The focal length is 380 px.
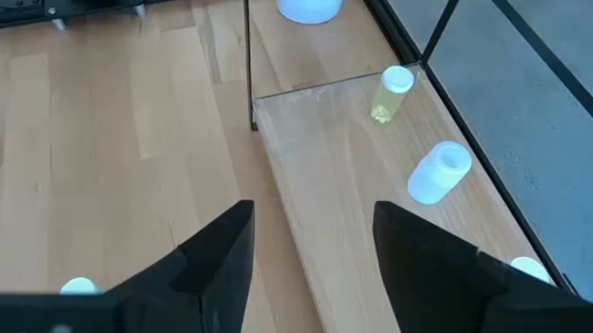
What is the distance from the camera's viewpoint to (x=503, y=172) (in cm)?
144.4

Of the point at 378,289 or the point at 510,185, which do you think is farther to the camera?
the point at 510,185

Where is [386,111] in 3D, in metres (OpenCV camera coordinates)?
(0.089, -0.055, 0.377)

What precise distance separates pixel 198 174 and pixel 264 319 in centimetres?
16.1

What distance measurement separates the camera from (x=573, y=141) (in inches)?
60.74

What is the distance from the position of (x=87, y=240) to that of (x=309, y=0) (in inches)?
15.22

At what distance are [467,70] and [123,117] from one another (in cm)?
161.5

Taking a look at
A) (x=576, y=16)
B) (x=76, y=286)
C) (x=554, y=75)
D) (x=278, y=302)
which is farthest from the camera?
(x=576, y=16)

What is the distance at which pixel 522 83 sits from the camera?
1670mm

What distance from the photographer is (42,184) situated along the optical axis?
379 millimetres

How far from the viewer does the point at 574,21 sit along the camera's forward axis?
1.892m

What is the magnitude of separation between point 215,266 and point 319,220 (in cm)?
27.1

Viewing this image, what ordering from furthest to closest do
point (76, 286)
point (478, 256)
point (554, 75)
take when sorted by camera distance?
point (554, 75), point (76, 286), point (478, 256)

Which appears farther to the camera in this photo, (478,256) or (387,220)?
(387,220)

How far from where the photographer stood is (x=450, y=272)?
0.222 ft

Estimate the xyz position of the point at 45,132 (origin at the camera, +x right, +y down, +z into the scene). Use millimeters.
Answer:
(-285, -38, 408)

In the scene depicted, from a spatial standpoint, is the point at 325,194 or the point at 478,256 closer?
the point at 478,256

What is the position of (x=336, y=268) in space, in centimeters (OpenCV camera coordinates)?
(3.2, 8.4, 31.5)

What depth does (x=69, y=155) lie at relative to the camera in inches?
15.62

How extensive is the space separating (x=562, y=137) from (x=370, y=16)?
4.580 ft

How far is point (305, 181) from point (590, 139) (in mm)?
1683

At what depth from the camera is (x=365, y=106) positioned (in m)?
0.398

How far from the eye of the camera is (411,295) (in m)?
0.083
